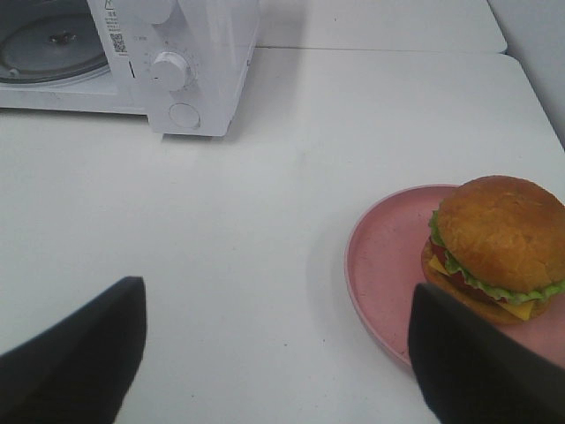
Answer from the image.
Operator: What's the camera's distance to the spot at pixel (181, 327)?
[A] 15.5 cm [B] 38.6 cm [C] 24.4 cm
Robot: B
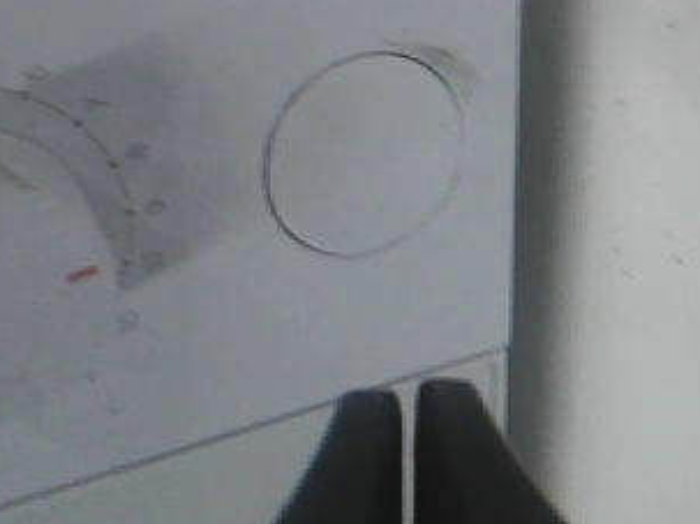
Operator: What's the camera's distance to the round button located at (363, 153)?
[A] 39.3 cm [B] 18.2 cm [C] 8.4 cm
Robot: B
